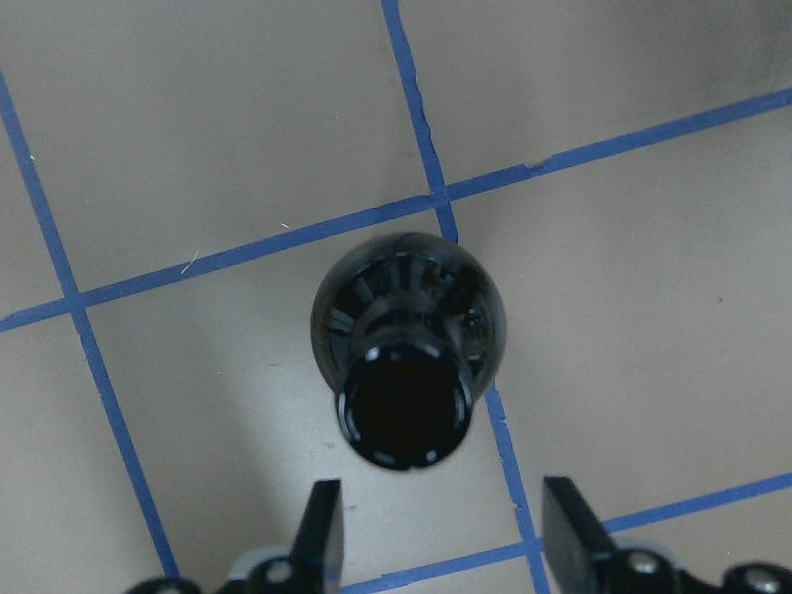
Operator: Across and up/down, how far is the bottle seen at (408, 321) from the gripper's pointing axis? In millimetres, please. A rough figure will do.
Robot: 9 millimeters to the left; 52 millimeters up
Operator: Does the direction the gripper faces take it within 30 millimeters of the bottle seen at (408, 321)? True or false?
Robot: False
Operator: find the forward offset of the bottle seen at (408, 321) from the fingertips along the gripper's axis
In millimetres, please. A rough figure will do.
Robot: 6 millimeters
